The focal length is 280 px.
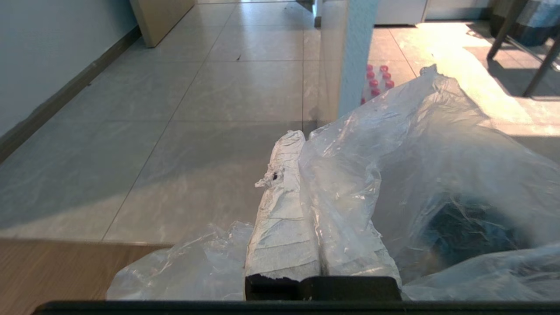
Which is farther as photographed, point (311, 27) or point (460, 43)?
point (311, 27)

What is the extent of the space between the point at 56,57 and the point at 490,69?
228.5cm

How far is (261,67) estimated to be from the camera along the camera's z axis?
65.00 inches

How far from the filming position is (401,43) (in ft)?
6.054

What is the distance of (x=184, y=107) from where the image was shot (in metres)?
1.376

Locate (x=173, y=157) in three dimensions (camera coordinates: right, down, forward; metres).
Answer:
(-0.427, -0.006, 1.121)

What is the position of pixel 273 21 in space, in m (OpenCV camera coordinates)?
(-0.060, -1.081, 2.220)

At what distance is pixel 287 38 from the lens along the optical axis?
1957 mm

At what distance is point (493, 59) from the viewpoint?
164.7cm

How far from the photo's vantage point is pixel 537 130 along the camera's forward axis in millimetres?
1178

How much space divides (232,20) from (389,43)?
122.9 centimetres

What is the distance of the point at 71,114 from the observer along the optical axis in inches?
53.68

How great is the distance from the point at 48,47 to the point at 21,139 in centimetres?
47.0

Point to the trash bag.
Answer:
(420, 166)

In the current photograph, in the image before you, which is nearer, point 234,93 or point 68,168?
point 68,168

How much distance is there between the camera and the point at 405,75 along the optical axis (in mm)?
1527

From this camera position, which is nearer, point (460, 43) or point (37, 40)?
point (37, 40)

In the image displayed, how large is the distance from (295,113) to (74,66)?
47.89 inches
